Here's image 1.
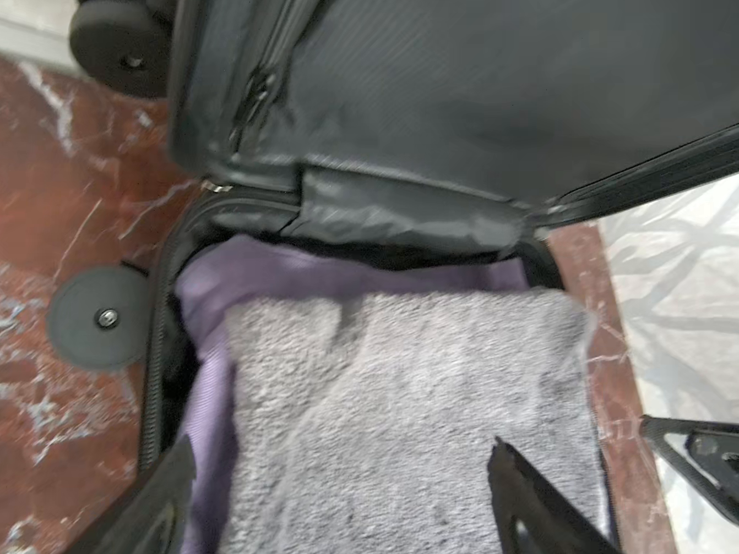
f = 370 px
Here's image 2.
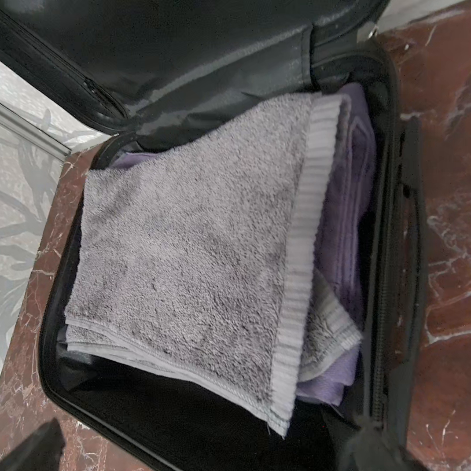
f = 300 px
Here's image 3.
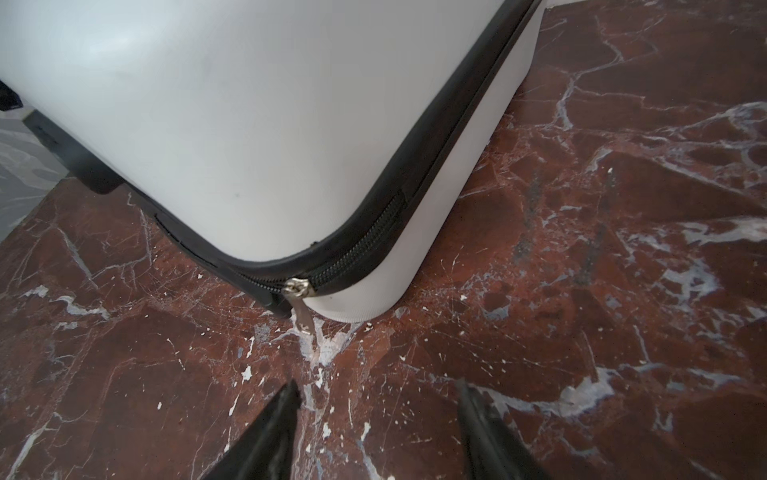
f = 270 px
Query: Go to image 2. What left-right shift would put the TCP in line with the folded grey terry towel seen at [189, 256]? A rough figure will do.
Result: left: 10mm
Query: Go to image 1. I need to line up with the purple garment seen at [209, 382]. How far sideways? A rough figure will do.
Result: left: 62mm
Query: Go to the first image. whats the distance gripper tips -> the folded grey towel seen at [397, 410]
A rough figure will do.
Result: 148mm
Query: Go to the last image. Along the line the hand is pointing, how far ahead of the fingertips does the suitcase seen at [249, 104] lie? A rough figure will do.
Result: 19mm
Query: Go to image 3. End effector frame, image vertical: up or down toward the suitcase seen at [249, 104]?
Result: up
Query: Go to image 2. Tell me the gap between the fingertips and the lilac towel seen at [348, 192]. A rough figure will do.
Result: 181mm
